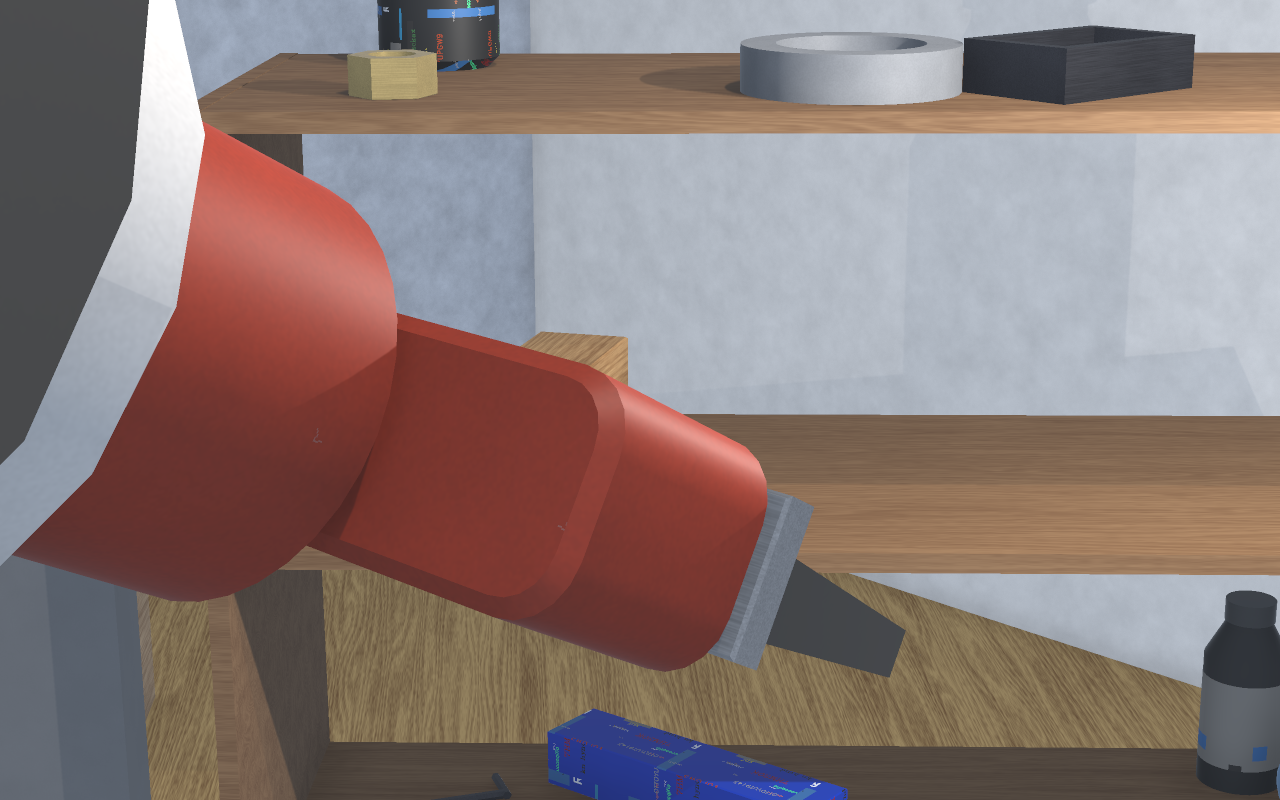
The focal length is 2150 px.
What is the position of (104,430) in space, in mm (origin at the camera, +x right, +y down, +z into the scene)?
(-48, 3, 192)

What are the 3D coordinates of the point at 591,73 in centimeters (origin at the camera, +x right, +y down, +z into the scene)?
(-2.6, -17.7, 116.4)

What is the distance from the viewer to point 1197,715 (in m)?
3.063

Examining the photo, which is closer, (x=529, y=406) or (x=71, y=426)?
(x=71, y=426)

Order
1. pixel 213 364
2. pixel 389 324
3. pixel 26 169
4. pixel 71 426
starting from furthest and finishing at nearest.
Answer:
pixel 389 324, pixel 213 364, pixel 71 426, pixel 26 169

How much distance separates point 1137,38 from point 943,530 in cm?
26.5

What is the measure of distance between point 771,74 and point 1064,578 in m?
2.374

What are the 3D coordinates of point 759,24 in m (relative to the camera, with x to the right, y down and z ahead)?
(0.198, -0.622, 3.559)

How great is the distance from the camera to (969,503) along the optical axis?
1.145 m

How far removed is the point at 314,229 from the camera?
230 millimetres

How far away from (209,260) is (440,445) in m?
0.034

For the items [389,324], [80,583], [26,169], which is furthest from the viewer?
[80,583]

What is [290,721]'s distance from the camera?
1.250 metres

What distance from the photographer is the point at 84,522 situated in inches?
8.50

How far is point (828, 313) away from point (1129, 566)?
251.0 cm

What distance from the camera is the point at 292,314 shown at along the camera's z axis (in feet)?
0.727

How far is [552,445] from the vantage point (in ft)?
0.731

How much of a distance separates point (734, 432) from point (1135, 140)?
1.944m

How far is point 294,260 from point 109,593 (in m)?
1.070

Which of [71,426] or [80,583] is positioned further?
[80,583]

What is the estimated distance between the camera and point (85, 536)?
21.8cm

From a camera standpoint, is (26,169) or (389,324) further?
(389,324)

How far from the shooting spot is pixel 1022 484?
1.177 m
